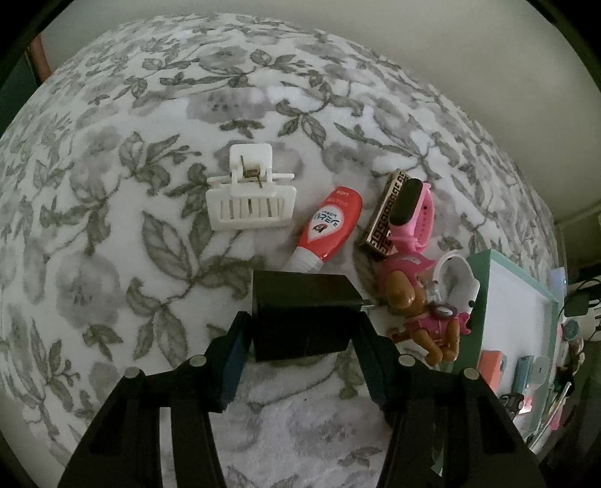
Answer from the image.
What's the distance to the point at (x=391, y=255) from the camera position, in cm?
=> I'd say 14.5 cm.
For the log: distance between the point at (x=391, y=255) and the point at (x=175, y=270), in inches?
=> About 5.5 in.
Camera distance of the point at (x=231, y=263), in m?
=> 0.141 m.
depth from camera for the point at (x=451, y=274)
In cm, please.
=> Its depth is about 17.7 cm.
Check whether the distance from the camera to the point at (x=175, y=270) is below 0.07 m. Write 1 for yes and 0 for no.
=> 0
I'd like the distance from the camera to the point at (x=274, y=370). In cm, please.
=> The camera is 13.1 cm from the point at (x=274, y=370).
